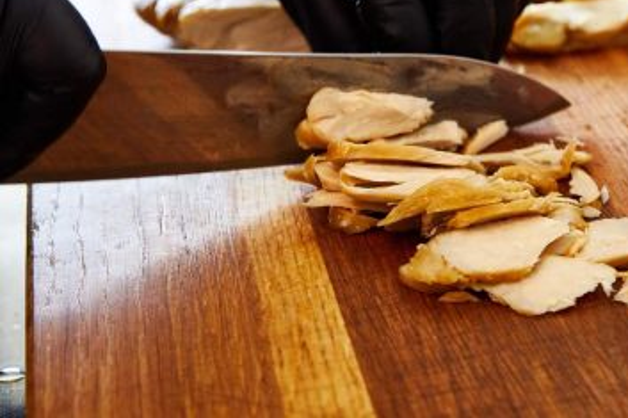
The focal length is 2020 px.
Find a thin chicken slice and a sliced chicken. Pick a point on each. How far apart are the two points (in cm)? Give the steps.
Thin chicken slice: at (395, 155), depth ≈ 70.0 cm
Sliced chicken: at (221, 9), depth ≈ 81.9 cm
Difference across the image ≈ 9.3 cm
Depth difference = 81.9 − 70.0 = 11.9 cm
Total distance = √(difference across the image² + depth difference²) = √(9.3² + 11.9²) = 15.1 cm
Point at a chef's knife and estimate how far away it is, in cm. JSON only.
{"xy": [257, 105], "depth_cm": 71.8}
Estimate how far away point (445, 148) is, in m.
0.72
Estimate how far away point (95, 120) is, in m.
0.71
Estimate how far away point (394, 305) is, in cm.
65.4
